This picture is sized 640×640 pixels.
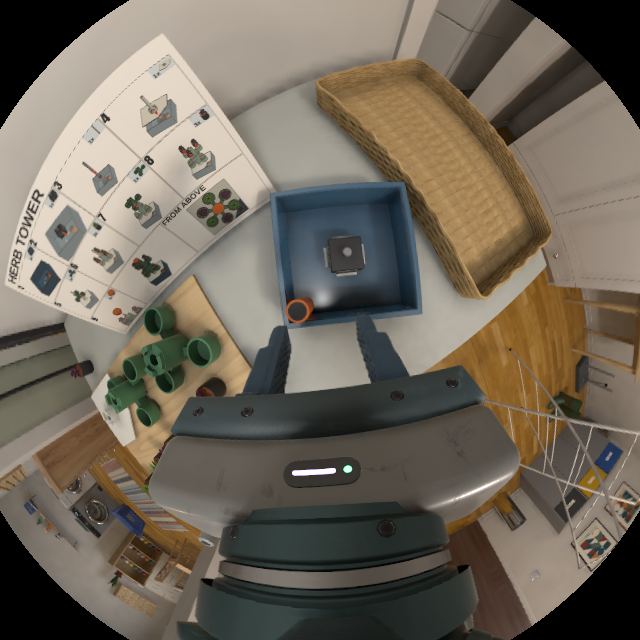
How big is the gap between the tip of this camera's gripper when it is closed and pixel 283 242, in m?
0.161

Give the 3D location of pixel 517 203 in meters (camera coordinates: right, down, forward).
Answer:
(0.405, -0.239, 0.288)

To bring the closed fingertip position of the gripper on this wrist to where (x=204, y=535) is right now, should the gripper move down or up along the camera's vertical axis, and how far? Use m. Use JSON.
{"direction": "down", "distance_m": 0.185}

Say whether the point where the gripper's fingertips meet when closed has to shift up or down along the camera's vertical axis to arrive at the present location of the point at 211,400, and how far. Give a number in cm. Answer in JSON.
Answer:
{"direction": "down", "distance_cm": 2.2}

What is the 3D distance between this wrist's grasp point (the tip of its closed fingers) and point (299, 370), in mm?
206

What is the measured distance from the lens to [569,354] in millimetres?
1097

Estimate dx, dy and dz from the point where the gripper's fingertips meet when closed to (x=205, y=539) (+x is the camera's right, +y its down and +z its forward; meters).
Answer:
(-0.103, 0.186, -0.053)

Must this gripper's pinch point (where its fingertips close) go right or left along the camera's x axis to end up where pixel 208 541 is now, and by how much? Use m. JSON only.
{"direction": "left", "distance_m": 0.101}

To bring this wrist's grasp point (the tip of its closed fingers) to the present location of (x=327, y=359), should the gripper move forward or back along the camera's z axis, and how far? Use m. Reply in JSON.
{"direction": "forward", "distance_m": 0.185}

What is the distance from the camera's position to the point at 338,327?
1.118 feet

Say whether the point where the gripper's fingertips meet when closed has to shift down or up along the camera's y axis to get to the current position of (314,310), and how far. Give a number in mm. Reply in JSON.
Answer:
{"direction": "up", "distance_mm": 23}

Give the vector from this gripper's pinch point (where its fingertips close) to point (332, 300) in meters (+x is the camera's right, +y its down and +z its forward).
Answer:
(0.016, -0.037, 0.160)

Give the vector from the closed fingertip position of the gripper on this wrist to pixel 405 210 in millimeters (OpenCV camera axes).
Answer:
(104, -145, 78)

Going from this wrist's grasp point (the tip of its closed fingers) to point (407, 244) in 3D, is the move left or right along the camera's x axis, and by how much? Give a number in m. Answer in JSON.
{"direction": "right", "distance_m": 0.108}

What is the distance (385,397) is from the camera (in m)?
0.067

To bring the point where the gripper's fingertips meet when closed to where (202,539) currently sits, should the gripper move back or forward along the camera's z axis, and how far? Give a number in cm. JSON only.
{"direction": "back", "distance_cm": 5.3}

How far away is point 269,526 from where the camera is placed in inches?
1.16
